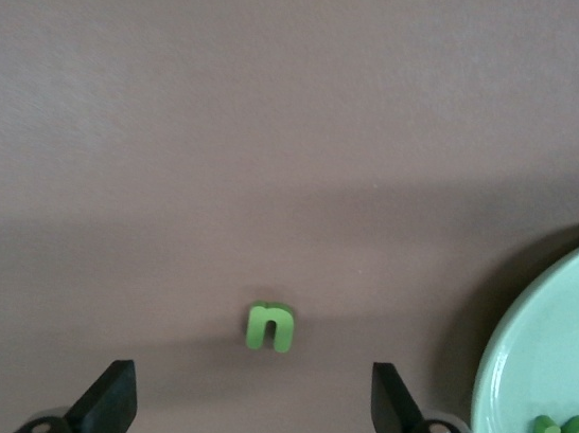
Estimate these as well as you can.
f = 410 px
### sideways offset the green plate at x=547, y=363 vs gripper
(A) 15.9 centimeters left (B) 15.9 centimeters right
B

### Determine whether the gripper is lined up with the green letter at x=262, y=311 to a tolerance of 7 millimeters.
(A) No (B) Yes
A

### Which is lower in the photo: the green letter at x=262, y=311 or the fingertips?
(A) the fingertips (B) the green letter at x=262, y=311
A

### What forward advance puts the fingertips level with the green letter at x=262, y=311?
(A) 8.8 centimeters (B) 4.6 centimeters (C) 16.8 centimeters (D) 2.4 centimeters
B

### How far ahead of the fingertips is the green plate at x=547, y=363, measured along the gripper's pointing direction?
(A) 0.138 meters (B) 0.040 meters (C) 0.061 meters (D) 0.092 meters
C

